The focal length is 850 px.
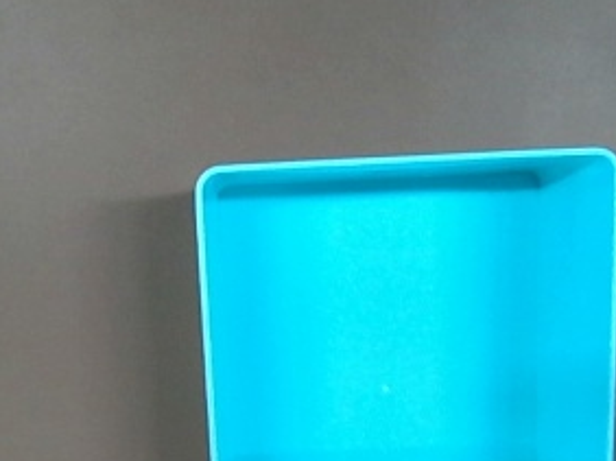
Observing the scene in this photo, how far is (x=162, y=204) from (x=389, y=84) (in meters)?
0.171

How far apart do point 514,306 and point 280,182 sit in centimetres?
18.5

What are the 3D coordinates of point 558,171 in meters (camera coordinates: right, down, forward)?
(0.157, -0.036, 0.560)

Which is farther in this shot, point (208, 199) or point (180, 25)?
point (180, 25)

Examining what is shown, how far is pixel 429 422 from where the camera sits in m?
0.602

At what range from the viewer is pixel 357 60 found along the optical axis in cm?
58.0

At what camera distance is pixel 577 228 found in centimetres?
54.5

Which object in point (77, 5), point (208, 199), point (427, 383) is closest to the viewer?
point (208, 199)

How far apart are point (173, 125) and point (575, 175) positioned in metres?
0.258

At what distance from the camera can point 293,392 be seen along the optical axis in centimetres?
59.2

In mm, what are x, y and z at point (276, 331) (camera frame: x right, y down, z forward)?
(-23, 70, 588)

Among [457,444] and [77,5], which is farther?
[457,444]

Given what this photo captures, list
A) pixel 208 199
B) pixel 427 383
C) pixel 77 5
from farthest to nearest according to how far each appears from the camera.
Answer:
pixel 427 383 > pixel 77 5 > pixel 208 199

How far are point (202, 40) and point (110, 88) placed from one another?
68mm

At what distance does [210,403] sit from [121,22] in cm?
25.8

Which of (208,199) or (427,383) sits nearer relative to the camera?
(208,199)

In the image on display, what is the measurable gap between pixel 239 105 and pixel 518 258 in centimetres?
21.8

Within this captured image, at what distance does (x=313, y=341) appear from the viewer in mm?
591

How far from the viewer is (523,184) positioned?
0.596m

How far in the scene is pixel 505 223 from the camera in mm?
597

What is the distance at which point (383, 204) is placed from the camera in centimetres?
58.9

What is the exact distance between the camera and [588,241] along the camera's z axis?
1.747 ft

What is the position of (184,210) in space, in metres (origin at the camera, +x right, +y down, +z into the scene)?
(-0.084, -0.013, 0.576)
